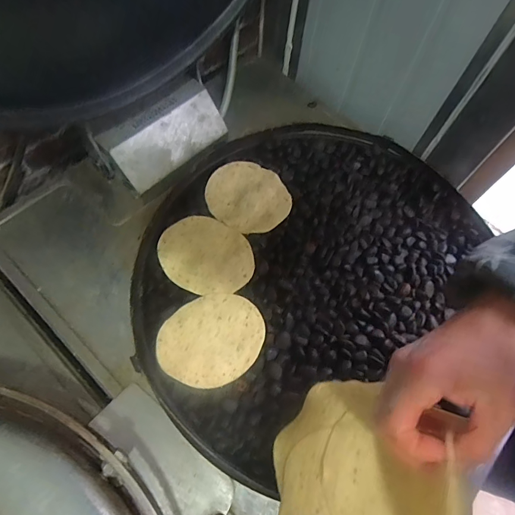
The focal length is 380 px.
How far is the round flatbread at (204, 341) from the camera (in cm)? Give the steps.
Edges: (155, 341), (264, 341)
Actual size ≈ 14.5 cm
Size in the image = 264 − 155 = 109 px
Distance = focal length × actual size / size in the image = 380 × 14.5 / 109 = 50.6 cm
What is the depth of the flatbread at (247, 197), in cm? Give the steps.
Edges: (204, 197), (292, 198)
Actual size ≈ 14.0 cm
Size in the image = √((292 − 204)² + (198 − 197)²) = 88 px
Distance = focal length × actual size / size in the image = 380 × 14.0 / 88 = 60.5 cm
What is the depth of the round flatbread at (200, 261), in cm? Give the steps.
Edges: (157, 256), (253, 256)
Actual size ≈ 14.0 cm
Size in the image = 253 − 157 = 96 px
Distance = focal length × actual size / size in the image = 380 × 14.0 / 96 = 55.4 cm
